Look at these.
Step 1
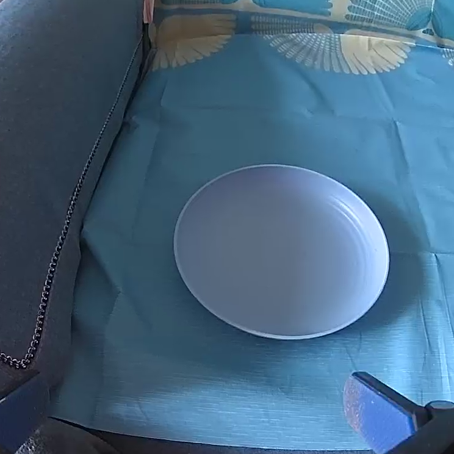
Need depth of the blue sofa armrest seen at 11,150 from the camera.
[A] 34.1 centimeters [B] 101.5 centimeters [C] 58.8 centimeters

A

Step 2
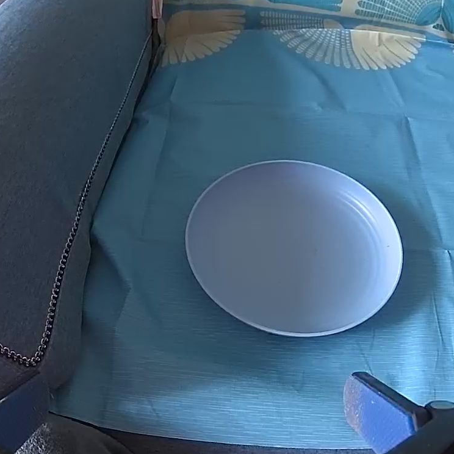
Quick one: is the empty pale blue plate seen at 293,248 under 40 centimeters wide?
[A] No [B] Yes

B

